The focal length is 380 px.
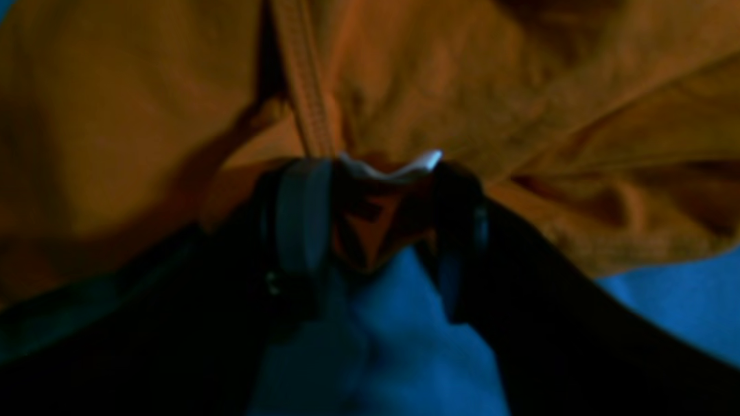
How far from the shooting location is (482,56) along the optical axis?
0.325 feet

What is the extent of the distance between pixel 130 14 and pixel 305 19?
0.138 feet

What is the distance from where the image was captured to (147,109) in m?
0.096

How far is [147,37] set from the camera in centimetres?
9.2

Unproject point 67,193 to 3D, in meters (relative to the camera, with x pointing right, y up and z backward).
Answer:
(-0.073, 0.003, -0.092)

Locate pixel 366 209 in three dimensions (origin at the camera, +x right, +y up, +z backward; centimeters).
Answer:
(-0.1, 0.0, -9.9)

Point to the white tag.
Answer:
(413, 171)

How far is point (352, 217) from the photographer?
99mm

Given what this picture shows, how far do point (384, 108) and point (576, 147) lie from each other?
57 mm

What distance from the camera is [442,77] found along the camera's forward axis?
3.85 inches

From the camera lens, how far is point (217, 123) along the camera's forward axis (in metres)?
0.100

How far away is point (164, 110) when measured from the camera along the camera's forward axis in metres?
0.097

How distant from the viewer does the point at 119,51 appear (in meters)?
0.092

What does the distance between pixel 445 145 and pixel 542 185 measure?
0.034m

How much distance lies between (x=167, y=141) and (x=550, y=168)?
10.4 cm
